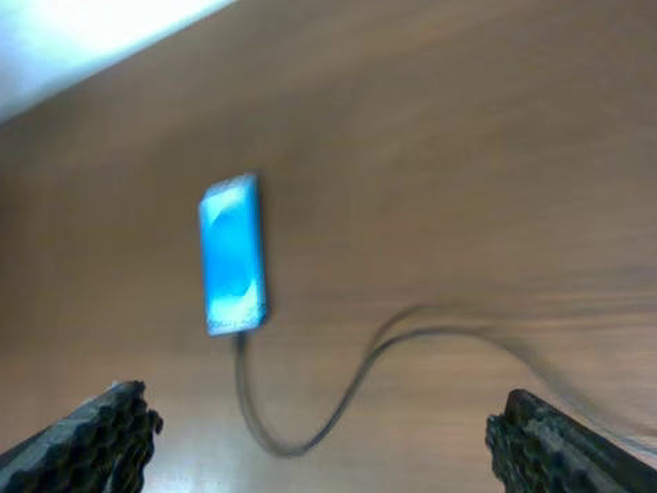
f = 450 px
Question: Now determine: the spot at (218, 45) or the spot at (349, 367), which is farther from the camera?
Answer: The spot at (218, 45).

Question: Nearer to camera: the spot at (259, 29), or the spot at (653, 29)?
Answer: The spot at (653, 29).

Question: What is the true 3D distance from the spot at (184, 370) to the spot at (106, 289)? [centimetres] Round it. Say it as you would aloud.
Answer: Eighteen centimetres.

Question: Which is the closer of the two, the spot at (106, 289) or the spot at (352, 449)?
Answer: The spot at (352, 449).

Question: Tell me the distance from the viewpoint to the spot at (184, 370). [centimetres] Round it. Say it as you would aloud.
Answer: Fifty centimetres.

